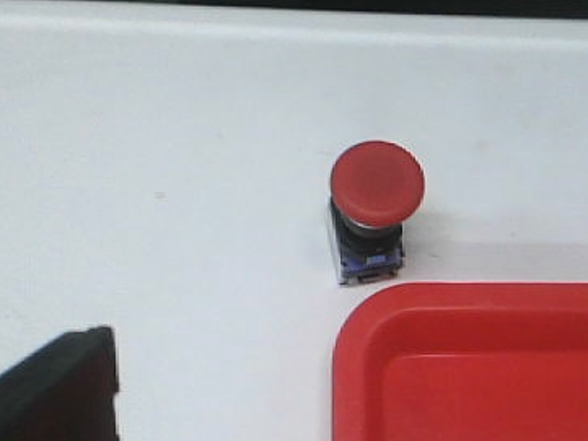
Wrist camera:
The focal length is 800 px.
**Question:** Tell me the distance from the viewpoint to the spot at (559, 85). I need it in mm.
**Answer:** 428 mm

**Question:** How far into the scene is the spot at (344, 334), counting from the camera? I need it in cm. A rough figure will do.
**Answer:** 34 cm

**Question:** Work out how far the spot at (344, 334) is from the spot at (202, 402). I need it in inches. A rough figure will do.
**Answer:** 3 in

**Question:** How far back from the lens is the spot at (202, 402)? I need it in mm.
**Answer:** 355 mm

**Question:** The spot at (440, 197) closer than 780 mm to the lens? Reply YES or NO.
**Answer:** YES

